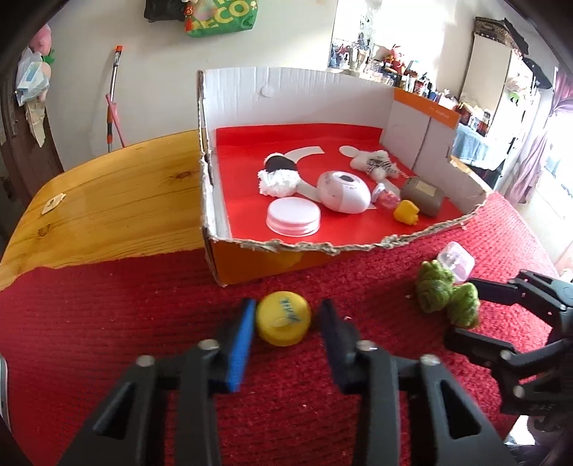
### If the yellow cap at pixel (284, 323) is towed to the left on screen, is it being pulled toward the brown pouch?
no

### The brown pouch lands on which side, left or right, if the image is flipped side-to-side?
left

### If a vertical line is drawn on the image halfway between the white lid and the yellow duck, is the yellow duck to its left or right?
right

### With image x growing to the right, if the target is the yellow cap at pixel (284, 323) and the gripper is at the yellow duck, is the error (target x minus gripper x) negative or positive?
negative

